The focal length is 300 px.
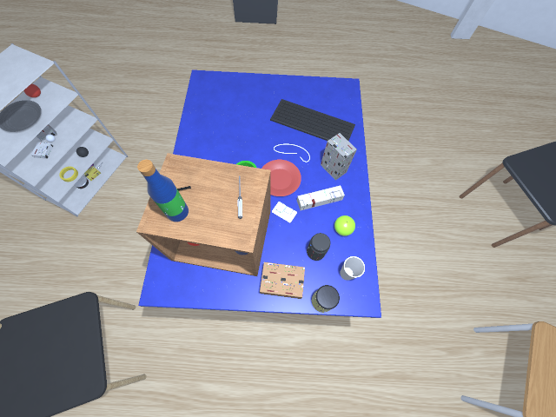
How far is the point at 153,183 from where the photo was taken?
632 mm

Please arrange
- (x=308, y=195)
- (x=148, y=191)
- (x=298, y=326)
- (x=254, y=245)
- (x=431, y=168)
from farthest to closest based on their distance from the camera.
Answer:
(x=431, y=168) > (x=298, y=326) > (x=308, y=195) > (x=254, y=245) > (x=148, y=191)

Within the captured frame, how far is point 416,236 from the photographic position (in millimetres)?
1979

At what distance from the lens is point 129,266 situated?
1.849m

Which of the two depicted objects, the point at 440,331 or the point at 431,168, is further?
the point at 431,168

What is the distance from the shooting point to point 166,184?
0.659m

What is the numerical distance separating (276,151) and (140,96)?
5.703ft

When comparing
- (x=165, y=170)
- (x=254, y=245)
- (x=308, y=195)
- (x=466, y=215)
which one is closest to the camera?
(x=254, y=245)

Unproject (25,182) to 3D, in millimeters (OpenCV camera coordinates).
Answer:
(-1321, -139, 1551)

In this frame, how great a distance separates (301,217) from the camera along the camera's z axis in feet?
3.747

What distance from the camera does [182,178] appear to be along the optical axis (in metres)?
0.849

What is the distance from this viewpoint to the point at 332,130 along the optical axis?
1.300 meters

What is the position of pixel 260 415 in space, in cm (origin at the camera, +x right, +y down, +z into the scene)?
(-9.3, 108.2, 154.8)

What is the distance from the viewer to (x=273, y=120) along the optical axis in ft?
4.331

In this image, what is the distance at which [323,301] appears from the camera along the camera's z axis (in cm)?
91.1

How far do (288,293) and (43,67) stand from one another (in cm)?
157.2

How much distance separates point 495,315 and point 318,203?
147.9 cm

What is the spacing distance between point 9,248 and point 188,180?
1.803 metres

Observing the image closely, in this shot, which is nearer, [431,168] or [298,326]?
[298,326]

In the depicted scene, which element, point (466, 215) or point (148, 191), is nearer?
point (148, 191)

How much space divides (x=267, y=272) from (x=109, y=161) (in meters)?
1.738

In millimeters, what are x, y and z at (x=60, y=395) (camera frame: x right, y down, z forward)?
(-863, 742, 1175)

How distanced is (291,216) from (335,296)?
13.90 inches
